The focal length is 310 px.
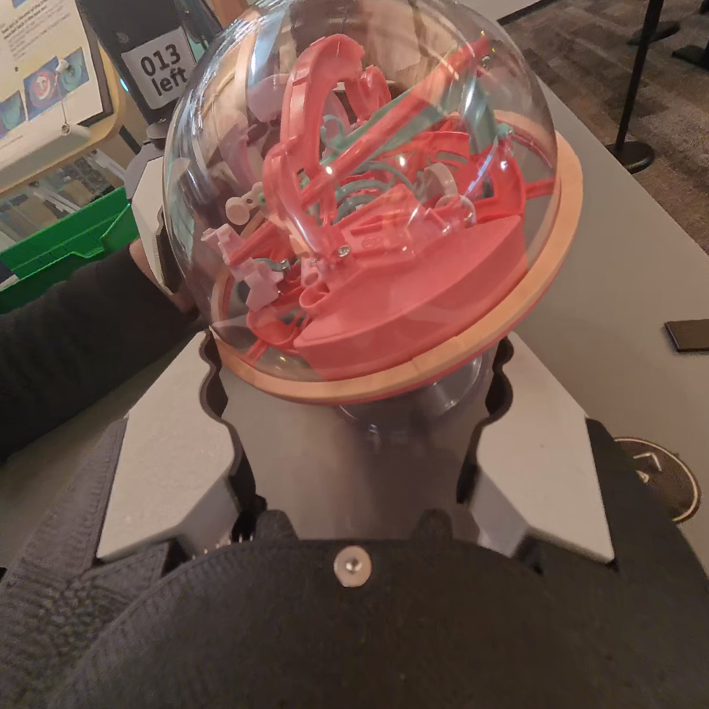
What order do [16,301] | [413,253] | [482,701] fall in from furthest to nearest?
[16,301]
[413,253]
[482,701]

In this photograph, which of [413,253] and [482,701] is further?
[413,253]

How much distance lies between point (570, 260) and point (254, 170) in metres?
0.21

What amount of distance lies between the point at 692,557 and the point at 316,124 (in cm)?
12.6

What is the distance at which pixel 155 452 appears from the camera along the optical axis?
0.237ft

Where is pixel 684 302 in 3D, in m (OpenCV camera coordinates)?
(0.177, -0.028, 0.165)

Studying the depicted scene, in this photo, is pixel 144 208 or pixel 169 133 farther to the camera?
pixel 144 208

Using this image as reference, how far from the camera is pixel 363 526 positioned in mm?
157

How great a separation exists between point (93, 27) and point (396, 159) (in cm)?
19.9

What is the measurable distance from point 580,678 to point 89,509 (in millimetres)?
84

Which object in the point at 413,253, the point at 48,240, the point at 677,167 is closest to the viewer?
the point at 413,253

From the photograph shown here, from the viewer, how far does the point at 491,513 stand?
2.65 inches

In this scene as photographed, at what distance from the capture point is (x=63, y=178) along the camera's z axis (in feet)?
14.48

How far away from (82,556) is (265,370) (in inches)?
2.39

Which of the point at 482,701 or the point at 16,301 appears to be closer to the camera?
the point at 482,701

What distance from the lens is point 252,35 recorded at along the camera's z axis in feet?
0.30

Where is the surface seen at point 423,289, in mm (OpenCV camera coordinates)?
(18, -17, 80)

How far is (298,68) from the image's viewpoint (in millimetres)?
86

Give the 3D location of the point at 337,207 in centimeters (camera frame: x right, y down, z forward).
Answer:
(-0.5, -4.1, 8.7)

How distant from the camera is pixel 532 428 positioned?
0.08 meters

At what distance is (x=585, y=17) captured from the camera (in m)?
2.52

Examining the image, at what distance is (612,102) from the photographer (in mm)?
1609

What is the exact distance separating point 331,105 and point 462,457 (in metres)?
0.16
